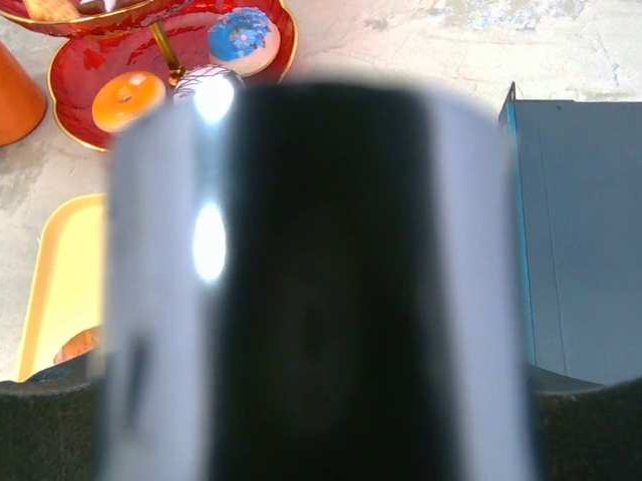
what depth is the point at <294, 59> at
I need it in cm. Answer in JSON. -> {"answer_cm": 42.5}
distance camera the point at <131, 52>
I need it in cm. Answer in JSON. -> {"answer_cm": 43.2}
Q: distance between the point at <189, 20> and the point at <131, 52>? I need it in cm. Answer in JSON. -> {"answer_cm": 6.6}
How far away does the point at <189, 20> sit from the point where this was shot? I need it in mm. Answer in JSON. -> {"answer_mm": 437}
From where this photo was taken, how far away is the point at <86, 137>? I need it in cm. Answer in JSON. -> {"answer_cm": 37.2}
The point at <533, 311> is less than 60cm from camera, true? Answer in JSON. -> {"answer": true}
